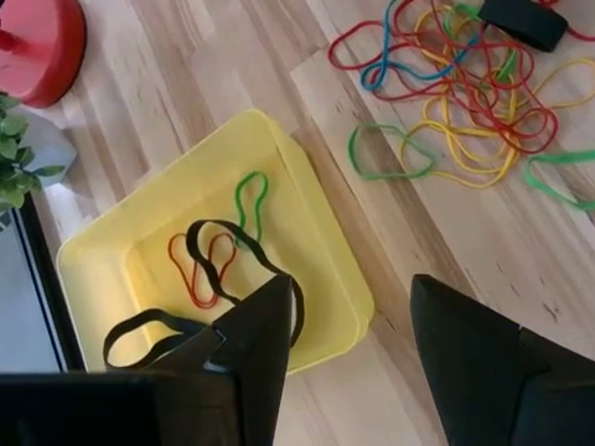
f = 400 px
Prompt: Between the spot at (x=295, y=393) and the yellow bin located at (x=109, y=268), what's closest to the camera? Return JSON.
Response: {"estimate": "spot at (x=295, y=393)"}

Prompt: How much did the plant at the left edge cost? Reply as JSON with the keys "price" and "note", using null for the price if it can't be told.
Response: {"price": null, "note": "The photo doesn't show what the plant cost."}

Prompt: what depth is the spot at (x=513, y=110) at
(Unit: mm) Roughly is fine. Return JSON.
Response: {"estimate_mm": 269}

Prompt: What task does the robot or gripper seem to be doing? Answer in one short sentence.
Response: It seems to be sorting rubber bands into a yellow bin.

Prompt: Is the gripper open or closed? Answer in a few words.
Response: It is open.

